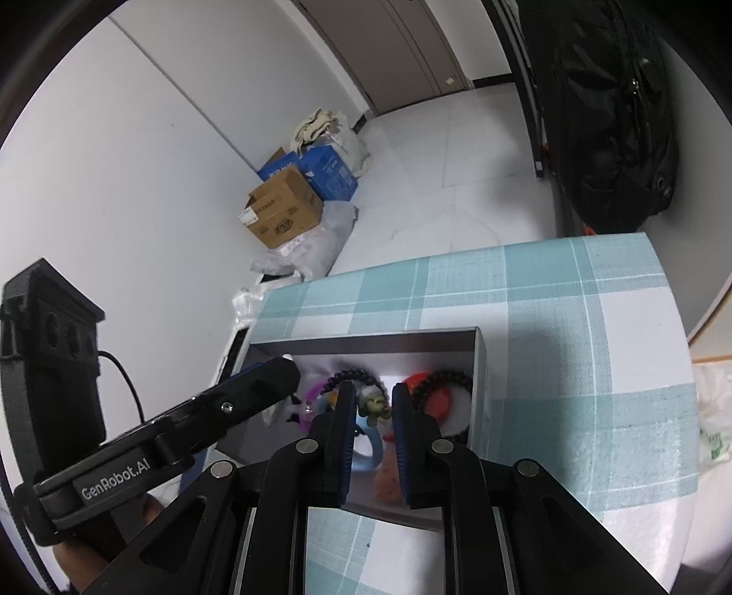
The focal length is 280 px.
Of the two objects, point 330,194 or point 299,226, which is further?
point 330,194

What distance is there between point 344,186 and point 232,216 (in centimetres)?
53.7

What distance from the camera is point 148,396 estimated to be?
69.9 cm

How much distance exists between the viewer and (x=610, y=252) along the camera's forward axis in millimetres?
161

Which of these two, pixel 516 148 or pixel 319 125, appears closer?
pixel 516 148

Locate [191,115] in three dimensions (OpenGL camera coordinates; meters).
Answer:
(-0.760, 0.843, -0.761)

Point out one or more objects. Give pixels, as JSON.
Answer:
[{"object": "small green figurine", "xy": [374, 405]}]

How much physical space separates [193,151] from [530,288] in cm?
122.9

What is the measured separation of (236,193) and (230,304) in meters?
0.479

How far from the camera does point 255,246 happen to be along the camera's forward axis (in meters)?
1.120

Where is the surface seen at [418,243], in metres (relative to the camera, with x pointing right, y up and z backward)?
(0.150, 0.245, -0.900)

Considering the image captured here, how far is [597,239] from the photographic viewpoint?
0.173 metres

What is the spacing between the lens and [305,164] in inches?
40.95

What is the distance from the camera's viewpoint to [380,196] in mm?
1172

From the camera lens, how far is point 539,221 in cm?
70.4

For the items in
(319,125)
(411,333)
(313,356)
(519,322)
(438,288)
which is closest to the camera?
(411,333)

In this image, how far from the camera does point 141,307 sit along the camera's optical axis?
0.699 metres
